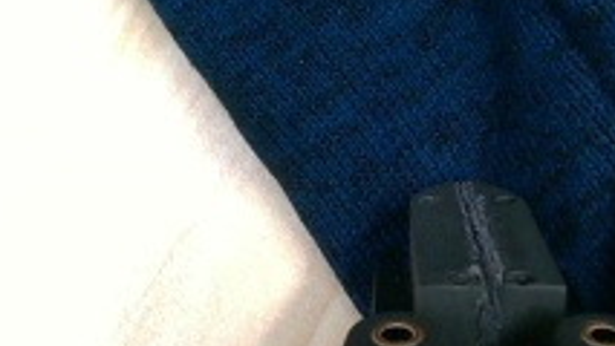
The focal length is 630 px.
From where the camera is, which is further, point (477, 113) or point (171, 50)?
point (171, 50)

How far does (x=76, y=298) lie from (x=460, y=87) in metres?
0.079

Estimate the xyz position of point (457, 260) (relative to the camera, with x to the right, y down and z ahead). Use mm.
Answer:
(19, 11, 78)

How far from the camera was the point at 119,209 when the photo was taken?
12.2 cm

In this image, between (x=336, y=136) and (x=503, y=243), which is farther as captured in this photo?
(x=336, y=136)

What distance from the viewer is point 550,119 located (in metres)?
0.091

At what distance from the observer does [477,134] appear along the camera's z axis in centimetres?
10.4

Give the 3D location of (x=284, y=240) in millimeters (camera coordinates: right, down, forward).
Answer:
(-4, 13, 117)

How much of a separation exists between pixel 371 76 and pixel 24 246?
7.1 centimetres

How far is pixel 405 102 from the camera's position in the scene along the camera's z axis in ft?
0.393

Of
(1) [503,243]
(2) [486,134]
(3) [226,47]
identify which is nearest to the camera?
(1) [503,243]

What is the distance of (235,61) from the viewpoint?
124mm

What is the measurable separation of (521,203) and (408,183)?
2.4 cm

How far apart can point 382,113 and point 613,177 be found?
4.6cm

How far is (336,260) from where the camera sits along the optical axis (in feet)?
0.375

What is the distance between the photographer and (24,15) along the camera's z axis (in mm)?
133

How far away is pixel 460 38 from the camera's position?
11.8 cm

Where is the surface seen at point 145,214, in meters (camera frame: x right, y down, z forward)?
(-0.029, 0.008, 0.121)

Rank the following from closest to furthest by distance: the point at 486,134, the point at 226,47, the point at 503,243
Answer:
the point at 503,243 < the point at 486,134 < the point at 226,47

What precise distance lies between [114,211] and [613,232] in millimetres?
87

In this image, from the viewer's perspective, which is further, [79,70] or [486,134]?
[79,70]

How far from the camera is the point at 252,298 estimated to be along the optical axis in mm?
115

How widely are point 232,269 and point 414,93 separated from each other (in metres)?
0.047
